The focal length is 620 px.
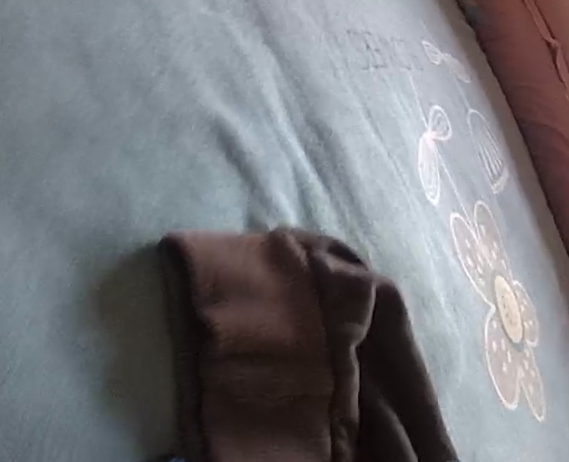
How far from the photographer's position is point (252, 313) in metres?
0.16

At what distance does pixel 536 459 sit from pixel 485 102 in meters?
0.41

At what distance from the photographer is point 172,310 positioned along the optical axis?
0.545ft

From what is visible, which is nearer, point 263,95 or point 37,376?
point 37,376

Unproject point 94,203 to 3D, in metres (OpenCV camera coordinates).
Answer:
(-0.051, -0.008, 0.162)

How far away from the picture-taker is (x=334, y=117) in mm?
307

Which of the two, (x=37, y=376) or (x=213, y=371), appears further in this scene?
(x=213, y=371)

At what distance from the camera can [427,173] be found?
1.309ft

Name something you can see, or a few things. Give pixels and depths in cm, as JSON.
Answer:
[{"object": "dark sleeve cuff", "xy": [267, 382], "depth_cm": 15.7}]

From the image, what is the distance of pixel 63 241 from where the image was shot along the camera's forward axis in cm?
14.8

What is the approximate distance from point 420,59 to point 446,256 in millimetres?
209

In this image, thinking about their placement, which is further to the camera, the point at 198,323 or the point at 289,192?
the point at 289,192

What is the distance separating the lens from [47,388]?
12.8cm

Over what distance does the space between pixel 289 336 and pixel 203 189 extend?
0.06 meters

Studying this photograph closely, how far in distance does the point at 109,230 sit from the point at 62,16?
0.239 feet

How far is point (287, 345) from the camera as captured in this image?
0.16 meters

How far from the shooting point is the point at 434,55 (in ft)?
1.81

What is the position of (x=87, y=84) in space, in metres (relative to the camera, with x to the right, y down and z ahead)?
(-0.058, -0.045, 0.175)
